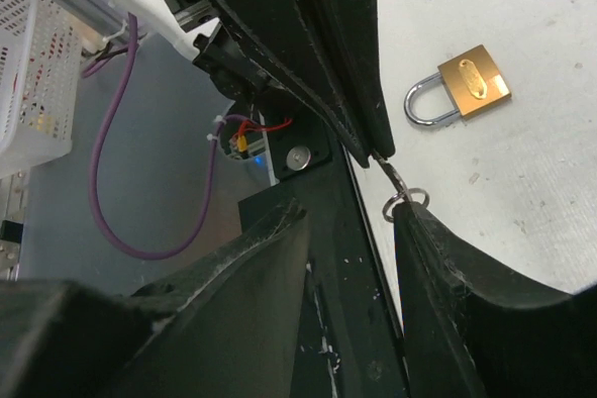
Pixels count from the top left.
Operator: wondering how long the brass padlock at (x=470, y=74) is
Report lengths in millimeters. Leave out the unit.
Robot: 101
Operator: what depth is the brass padlock at (x=470, y=74) at
Report lengths in millimeters. Leave out the unit.
Robot: 434
